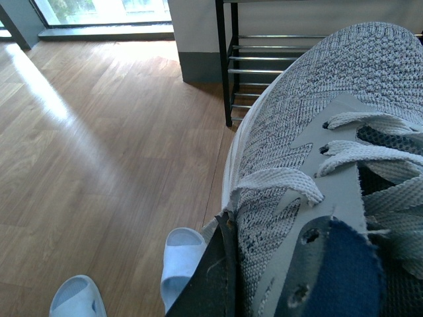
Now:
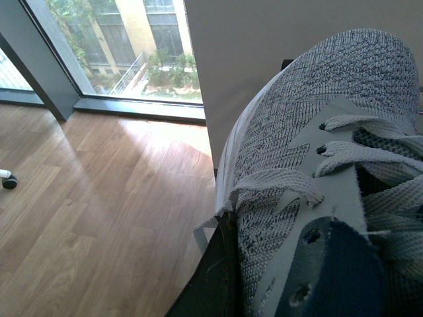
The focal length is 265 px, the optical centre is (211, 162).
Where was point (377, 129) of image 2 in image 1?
moved
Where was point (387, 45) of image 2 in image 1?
moved
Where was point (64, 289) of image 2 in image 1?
hidden
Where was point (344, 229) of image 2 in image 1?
on the gripper
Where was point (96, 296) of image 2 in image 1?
hidden
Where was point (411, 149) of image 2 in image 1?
on the gripper
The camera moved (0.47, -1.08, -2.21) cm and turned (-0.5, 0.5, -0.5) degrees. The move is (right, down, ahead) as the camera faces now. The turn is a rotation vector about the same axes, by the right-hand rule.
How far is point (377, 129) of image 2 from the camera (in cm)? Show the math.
In image 1: it moved, so can't triangulate
Estimated depth ≈ 9.4 cm
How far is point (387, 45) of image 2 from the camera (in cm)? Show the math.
In image 1: it moved, so can't triangulate
Estimated depth ≈ 13.6 cm
